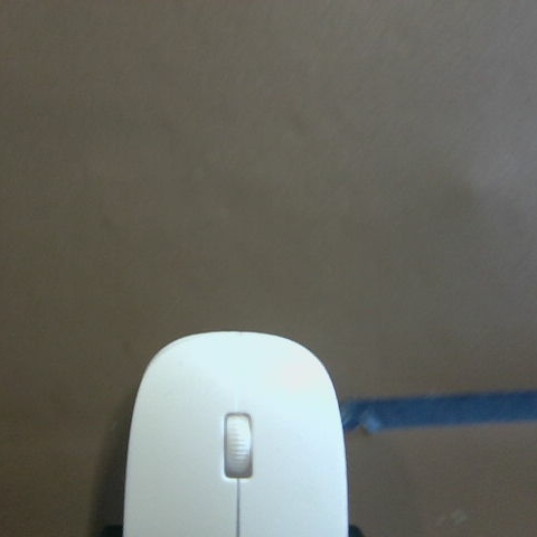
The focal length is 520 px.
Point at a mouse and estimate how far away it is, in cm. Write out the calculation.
Location: (235, 448)
Opposite edges: (130, 434), (342, 434)
Size in pixels = 342 - 130 = 212 px
Actual size ≈ 5.1 cm
Distance = focal length · actual size / size in pixels = 520 · 5.1 / 212 = 12.5 cm
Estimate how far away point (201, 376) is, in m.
0.127
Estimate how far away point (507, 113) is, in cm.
16.6
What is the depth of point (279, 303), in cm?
16.4
